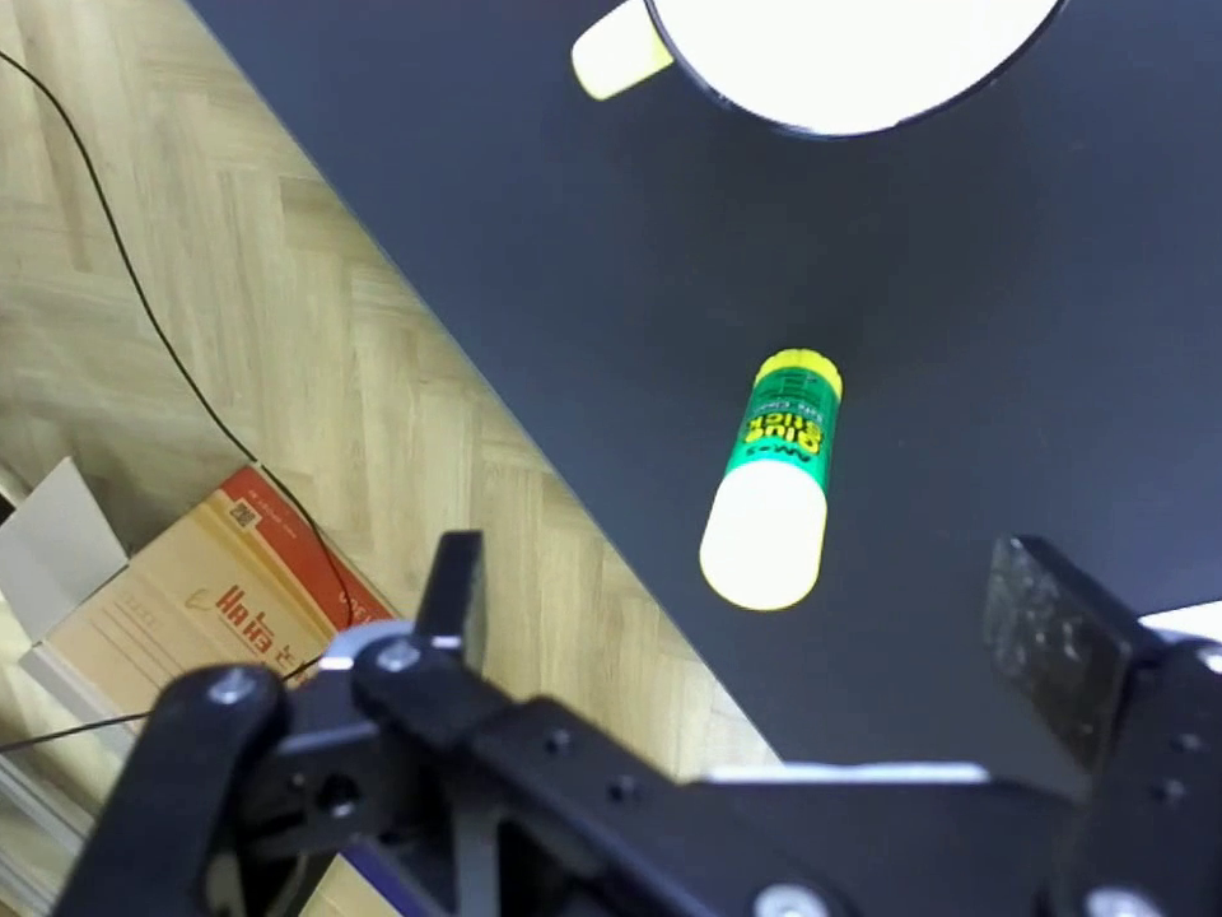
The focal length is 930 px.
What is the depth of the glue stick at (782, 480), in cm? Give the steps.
Actual size ≈ 2.8 cm
Edge pixels: (725, 469), (825, 489)
Size in pixels = √((825 − 725)² + (489 − 469)²) = 102 px
Depth = focal length × actual size ÷ size in pixels = 930 × 2.8 ÷ 102 = 25.5 cm
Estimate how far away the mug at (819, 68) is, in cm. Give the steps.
Actual size ≈ 10.1 cm
Edge pixels: (574, 68), (1001, 68)
Size in pixels = 1001 − 574 = 427 px
Depth = focal length × actual size ÷ size in pixels = 930 × 10.1 ÷ 427 = 22.0 cm
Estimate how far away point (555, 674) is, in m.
1.44
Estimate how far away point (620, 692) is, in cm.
142.0
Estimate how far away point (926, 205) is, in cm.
29.2
